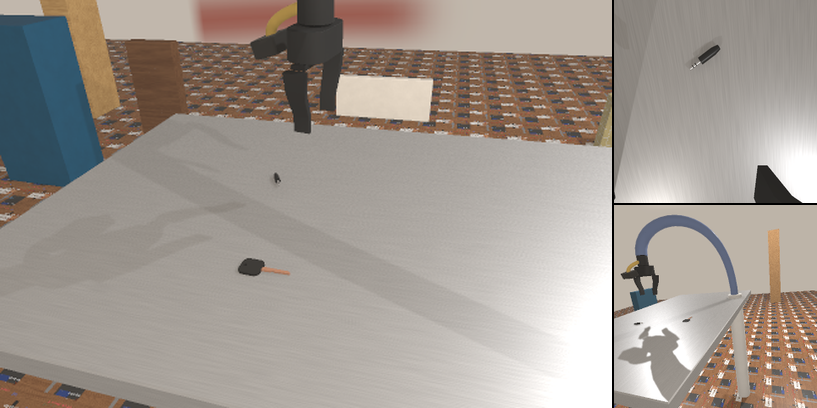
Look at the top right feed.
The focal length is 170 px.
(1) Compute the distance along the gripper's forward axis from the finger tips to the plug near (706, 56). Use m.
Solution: About 0.108 m along the axis.
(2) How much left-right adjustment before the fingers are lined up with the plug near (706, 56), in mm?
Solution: 14 mm right or so.
